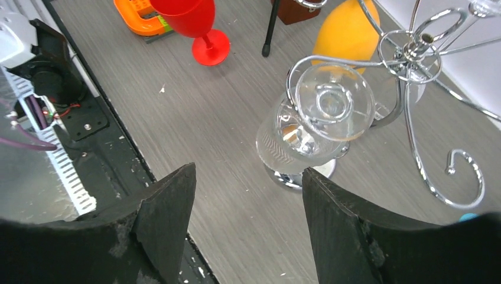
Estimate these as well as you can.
**Question:** distance camera the red plastic goblet at (x=188, y=15)
1) 33.3 cm 2) 17.1 cm
**Answer:** 1

**Question:** Before grasping the red plastic goblet at (x=188, y=15), should you move the gripper right?
1) Yes 2) No
**Answer:** 2

